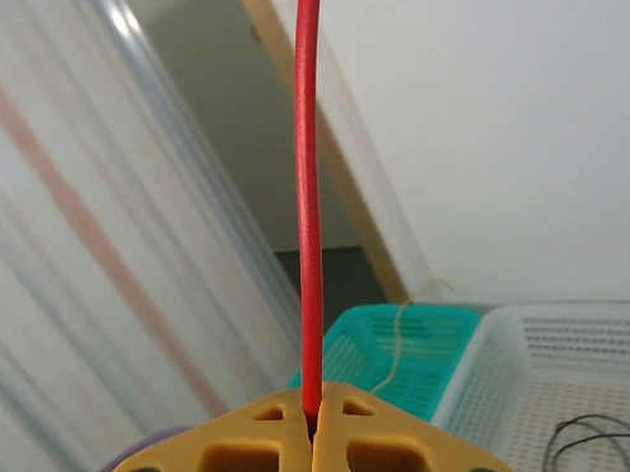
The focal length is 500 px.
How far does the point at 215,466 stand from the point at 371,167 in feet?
2.565

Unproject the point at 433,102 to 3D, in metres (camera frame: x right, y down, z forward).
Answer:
(0.167, -0.187, 0.697)

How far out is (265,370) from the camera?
100.8cm

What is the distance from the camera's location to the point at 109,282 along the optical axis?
793 millimetres

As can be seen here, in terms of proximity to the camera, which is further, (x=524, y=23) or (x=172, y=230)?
(x=172, y=230)

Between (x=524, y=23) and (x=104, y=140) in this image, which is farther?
(x=104, y=140)

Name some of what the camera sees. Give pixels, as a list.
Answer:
- red cable (309, 184)

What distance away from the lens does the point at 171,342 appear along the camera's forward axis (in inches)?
34.01

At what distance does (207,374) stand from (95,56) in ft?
1.905

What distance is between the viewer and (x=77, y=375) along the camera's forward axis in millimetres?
746

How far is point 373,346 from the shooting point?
2.936 ft

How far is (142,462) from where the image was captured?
0.066m

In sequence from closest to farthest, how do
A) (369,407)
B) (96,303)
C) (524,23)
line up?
(369,407) < (524,23) < (96,303)

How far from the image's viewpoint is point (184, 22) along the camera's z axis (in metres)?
2.170

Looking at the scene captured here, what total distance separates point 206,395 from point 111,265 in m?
0.296

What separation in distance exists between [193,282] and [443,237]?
44.9 centimetres

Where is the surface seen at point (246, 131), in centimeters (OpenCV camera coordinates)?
(-33.2, -50.7, 241.5)

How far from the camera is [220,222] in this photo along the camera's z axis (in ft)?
3.137
